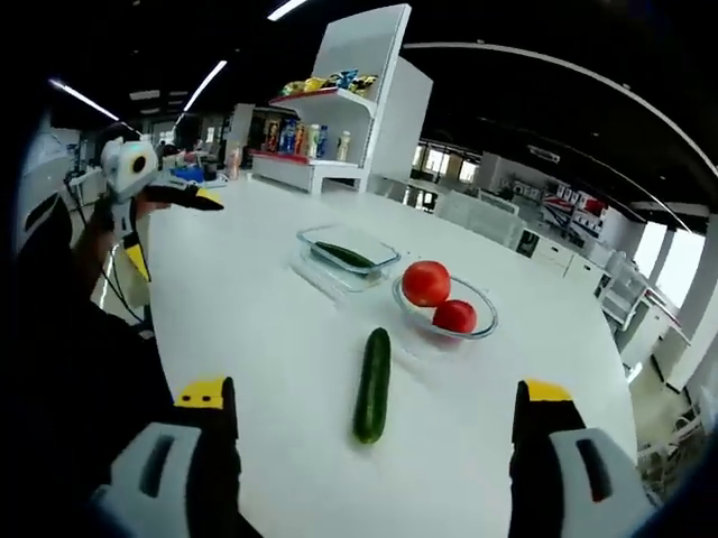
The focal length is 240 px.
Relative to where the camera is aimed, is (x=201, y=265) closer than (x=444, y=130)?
Yes

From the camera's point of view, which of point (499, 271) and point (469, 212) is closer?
point (499, 271)

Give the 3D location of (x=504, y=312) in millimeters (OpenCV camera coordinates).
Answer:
(298, 93, 465)

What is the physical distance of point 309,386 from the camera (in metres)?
0.24

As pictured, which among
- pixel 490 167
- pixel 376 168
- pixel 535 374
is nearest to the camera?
pixel 535 374

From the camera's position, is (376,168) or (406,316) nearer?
(406,316)

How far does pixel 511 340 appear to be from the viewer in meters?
0.38

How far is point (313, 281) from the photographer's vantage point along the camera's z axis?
428mm

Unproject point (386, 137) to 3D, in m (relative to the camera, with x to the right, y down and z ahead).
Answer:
(0.192, -1.715, 2.691)

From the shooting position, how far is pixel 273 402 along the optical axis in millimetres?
206

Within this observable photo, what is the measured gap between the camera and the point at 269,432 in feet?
0.57

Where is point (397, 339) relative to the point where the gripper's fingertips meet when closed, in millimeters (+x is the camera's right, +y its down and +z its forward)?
(28, 47, 212)

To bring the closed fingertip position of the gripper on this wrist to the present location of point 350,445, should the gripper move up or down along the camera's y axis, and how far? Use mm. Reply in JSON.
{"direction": "down", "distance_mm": 116}

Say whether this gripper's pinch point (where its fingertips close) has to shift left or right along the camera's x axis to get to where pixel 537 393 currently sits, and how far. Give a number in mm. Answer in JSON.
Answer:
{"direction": "right", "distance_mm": 65}

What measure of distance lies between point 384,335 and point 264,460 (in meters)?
0.21

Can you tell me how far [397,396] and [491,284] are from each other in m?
0.46

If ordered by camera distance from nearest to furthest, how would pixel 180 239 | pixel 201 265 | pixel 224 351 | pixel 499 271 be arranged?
pixel 224 351
pixel 201 265
pixel 180 239
pixel 499 271

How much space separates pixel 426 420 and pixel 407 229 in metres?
0.70

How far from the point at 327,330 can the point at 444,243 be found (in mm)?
591

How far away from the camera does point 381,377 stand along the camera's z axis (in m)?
0.24

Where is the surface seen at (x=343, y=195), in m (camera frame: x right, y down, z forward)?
(-0.141, -0.383, 1.159)

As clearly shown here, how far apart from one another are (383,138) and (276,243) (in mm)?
2679

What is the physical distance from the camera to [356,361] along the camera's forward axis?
28.7cm

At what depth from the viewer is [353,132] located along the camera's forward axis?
3.886ft

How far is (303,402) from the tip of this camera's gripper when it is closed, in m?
0.15

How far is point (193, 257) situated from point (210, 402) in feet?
1.55

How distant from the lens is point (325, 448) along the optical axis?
0.576ft
